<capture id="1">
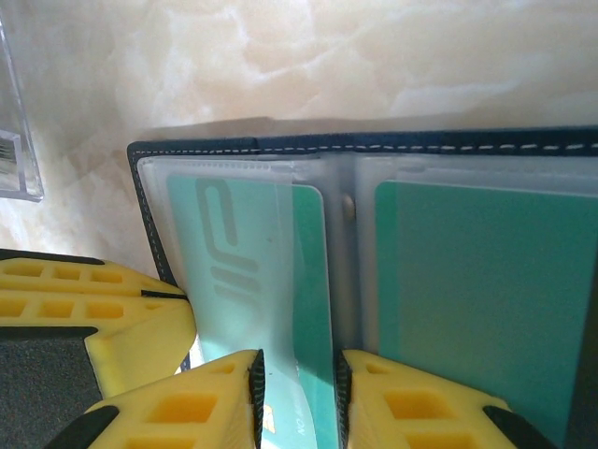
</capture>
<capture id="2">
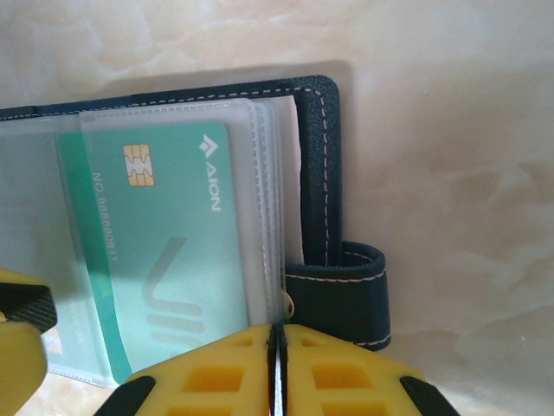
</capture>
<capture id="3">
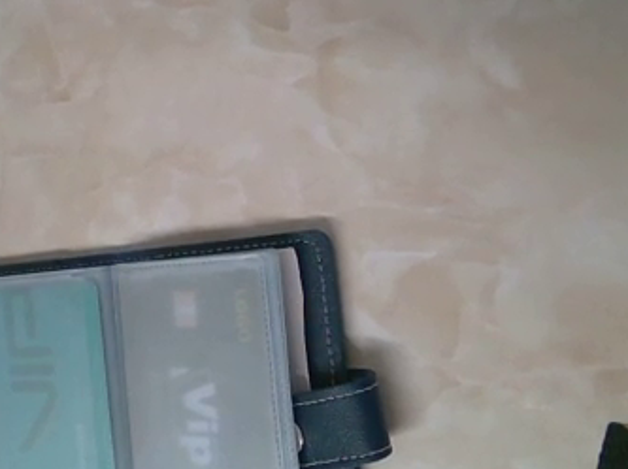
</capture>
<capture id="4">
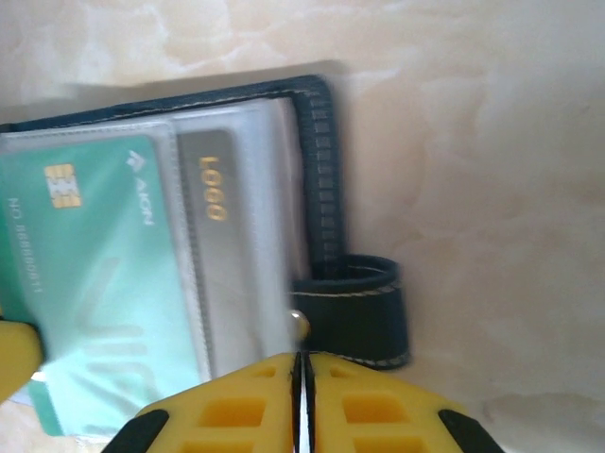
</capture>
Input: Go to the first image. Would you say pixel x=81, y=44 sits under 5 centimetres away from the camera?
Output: no
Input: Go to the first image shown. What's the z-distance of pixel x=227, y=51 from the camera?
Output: 9.3 centimetres
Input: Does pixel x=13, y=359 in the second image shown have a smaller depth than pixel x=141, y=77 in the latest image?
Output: yes
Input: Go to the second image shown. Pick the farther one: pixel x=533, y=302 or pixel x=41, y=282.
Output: pixel x=41, y=282
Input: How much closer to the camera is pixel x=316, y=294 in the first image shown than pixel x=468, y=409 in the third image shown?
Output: 12.1 centimetres
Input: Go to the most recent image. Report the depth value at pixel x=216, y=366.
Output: 9.7 centimetres
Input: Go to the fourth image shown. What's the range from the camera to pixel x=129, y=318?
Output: 10.0 centimetres
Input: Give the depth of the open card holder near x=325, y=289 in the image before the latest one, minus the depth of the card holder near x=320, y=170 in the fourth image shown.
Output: 13.2 centimetres
